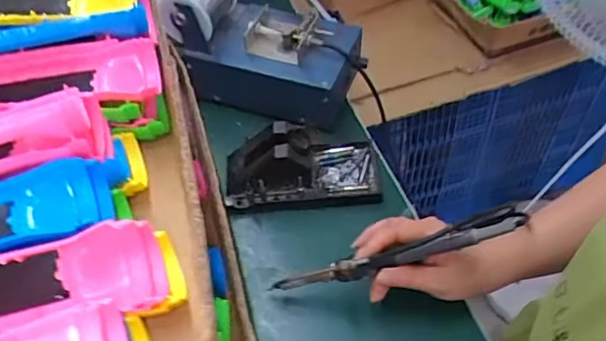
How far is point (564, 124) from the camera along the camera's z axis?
114.9 centimetres

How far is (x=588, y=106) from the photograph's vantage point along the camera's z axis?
44.55 inches

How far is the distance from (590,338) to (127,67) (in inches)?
13.77

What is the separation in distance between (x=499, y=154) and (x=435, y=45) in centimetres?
35.8

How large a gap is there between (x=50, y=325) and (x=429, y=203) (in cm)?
103.0

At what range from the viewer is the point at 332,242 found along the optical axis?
1.712 ft

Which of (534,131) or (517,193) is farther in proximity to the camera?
(517,193)

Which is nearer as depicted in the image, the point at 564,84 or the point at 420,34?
the point at 420,34

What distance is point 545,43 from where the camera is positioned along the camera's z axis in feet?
2.855

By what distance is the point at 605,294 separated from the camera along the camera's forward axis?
296mm

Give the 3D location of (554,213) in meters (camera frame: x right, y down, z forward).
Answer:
(0.218, 0.037, 0.467)

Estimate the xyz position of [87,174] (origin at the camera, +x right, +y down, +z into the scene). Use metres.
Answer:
(-0.136, 0.002, 0.341)

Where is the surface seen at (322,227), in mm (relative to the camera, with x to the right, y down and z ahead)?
(20, 57, 534)

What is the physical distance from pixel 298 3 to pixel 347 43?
3.74 inches

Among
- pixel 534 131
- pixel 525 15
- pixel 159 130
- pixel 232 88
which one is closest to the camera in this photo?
pixel 159 130

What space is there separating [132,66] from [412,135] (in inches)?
27.93

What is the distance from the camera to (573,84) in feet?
3.498

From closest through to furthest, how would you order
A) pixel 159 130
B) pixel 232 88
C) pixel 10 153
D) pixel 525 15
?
pixel 10 153 → pixel 159 130 → pixel 232 88 → pixel 525 15

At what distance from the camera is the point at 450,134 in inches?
41.64

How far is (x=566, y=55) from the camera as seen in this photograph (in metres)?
0.865

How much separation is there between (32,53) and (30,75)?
1.6 centimetres

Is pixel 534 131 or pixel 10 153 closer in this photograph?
pixel 10 153

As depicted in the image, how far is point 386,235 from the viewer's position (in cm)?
43.3
